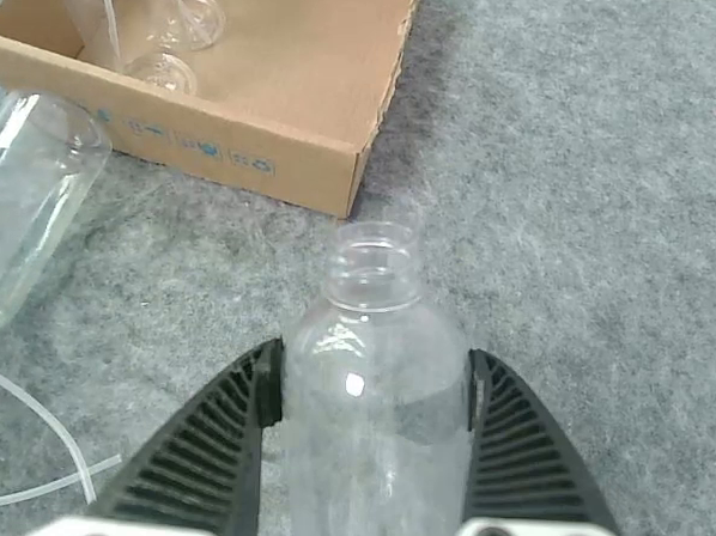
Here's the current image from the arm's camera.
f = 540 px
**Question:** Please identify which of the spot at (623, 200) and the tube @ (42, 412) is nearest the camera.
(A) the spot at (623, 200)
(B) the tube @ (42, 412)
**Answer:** B

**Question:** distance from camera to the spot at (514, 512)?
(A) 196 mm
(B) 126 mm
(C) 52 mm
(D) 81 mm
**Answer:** D

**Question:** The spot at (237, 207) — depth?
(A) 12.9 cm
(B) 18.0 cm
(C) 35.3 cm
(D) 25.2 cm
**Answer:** D

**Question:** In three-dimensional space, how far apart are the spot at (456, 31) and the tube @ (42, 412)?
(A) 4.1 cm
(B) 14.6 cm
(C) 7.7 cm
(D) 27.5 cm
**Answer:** D

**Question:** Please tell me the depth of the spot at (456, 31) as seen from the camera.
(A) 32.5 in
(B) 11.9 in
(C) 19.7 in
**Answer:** B

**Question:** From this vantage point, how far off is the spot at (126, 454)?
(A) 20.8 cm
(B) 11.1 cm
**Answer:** A

